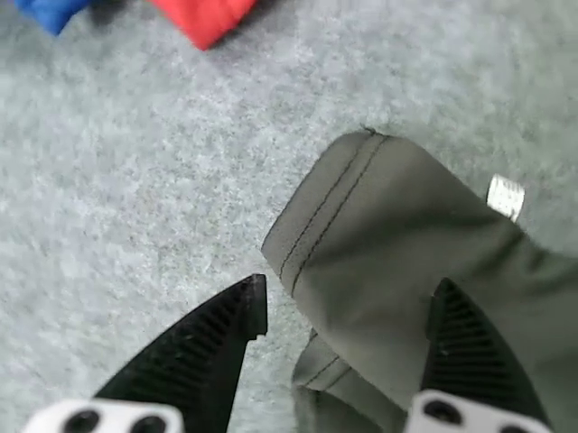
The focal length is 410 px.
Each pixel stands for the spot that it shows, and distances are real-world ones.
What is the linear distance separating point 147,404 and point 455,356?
6.5cm

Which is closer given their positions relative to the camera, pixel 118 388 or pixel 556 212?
pixel 118 388

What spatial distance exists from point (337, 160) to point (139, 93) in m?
0.079

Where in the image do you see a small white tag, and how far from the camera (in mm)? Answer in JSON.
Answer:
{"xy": [507, 196], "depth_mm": 159}

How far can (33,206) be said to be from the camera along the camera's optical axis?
0.169 m

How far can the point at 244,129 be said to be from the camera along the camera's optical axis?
158mm

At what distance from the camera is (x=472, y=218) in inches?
6.03

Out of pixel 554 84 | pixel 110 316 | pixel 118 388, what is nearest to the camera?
pixel 118 388

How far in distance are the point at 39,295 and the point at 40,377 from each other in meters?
0.041

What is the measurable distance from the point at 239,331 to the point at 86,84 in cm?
11.2

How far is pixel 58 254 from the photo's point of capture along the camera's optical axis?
0.173 metres

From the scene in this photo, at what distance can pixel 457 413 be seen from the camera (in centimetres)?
7.2

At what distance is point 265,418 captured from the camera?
0.187m

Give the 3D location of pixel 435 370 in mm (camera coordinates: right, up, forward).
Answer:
(33, -33, 88)

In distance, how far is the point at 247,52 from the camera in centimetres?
15.2

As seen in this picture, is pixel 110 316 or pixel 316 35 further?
pixel 110 316

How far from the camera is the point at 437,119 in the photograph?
0.504 ft

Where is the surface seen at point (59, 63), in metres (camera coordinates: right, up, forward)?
(-0.083, 0.056, 0.155)
